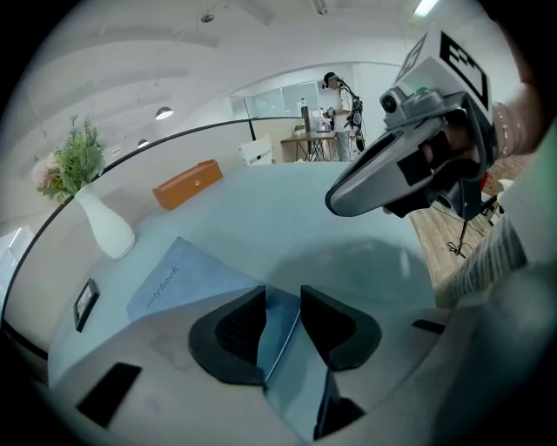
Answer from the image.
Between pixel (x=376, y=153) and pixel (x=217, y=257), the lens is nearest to pixel (x=376, y=153).
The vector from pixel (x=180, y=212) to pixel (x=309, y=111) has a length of 339.2 centimeters.
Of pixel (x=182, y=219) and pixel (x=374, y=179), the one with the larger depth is pixel (x=182, y=219).
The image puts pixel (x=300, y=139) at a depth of 134.9 centimeters.
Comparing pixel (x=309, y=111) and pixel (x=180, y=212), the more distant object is pixel (x=309, y=111).
